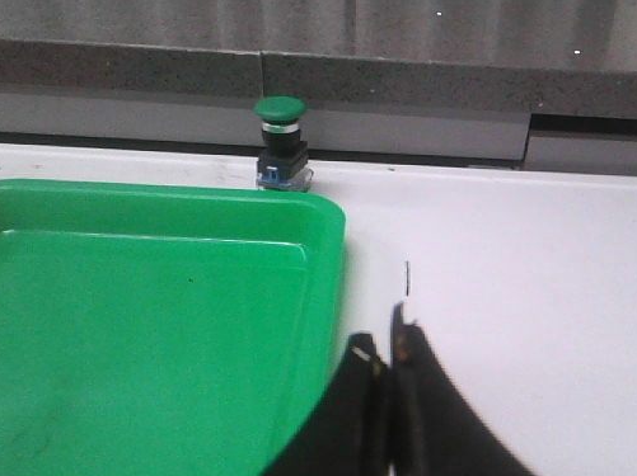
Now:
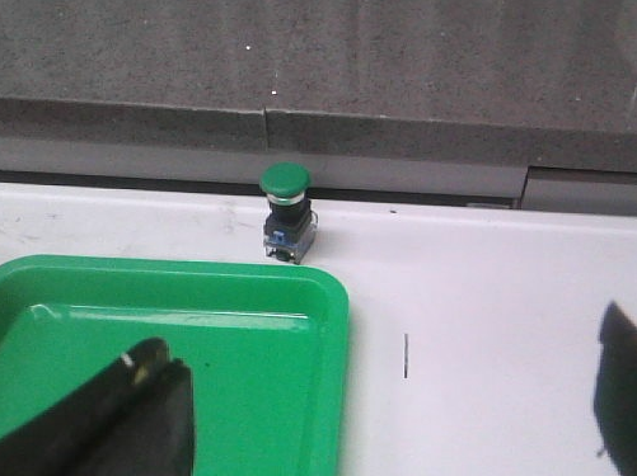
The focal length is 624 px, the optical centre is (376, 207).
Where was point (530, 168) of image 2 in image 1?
[532, 119]
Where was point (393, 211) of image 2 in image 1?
[392, 169]
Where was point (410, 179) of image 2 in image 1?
[408, 137]
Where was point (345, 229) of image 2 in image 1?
[341, 181]
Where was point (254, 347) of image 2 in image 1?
[243, 268]
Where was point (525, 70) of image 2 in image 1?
[522, 35]
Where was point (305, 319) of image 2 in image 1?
[297, 246]
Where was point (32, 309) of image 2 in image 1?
[5, 233]
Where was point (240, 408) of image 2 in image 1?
[226, 316]
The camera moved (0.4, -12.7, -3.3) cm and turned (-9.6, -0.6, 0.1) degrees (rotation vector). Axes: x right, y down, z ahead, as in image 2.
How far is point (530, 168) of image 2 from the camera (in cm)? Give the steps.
Match in image 1: (532, 119)
Lens distortion: small
Without the rotation = (532, 119) rotated by (9.6, 0.6, -0.1) degrees = (545, 8)
Shift in y = 8 − 168 = -160 px
Pixels from centre = 8 − 207 = -199 px
Depth = (focal length × move down − pixels from centre × move ahead) ÷ shift = (624 × (-12.7) − (-199) × (-3.3)) ÷ (-160) = (-7924.8 − 656.7) ÷ (-160) = -8581.5 ÷ (-160) = 53.6 cm
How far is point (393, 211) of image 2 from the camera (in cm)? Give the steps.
Match in image 1: (392, 169)
Lens distortion: small
Without the rotation = (392, 169) rotated by (9.6, 0.6, -0.1) degrees = (399, 62)
Shift in y = 62 − 211 = -149 px
Pixels from centre = 62 − 207 = -145 px
Depth = (focal length × move down − pixels from centre × move ahead) ÷ shift = (624 × (-12.7) − (-145) × (-3.3)) ÷ (-149) = (-7924.8 − 478.5) ÷ (-149) = -8403.3 ÷ (-149) = 56.4 cm
